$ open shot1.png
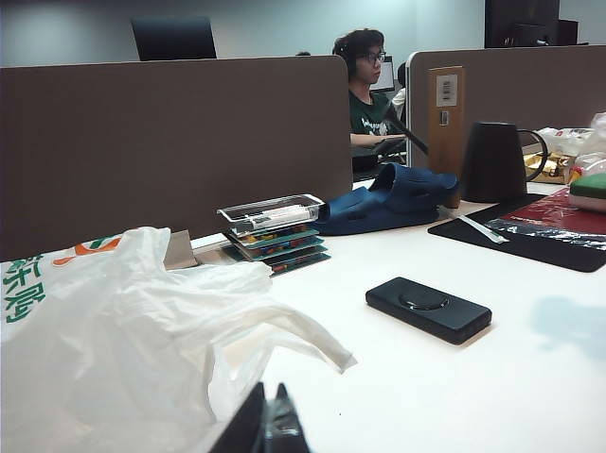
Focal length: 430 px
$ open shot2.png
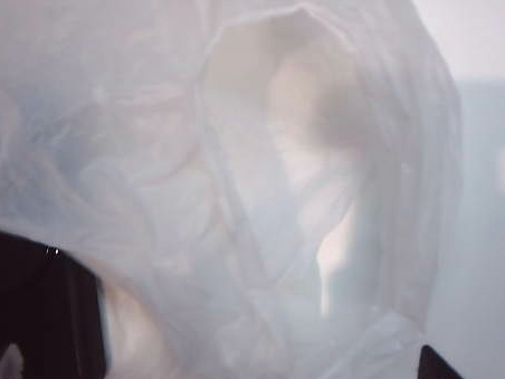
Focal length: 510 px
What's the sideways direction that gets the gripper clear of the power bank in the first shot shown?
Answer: left
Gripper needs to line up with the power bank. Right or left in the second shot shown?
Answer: left
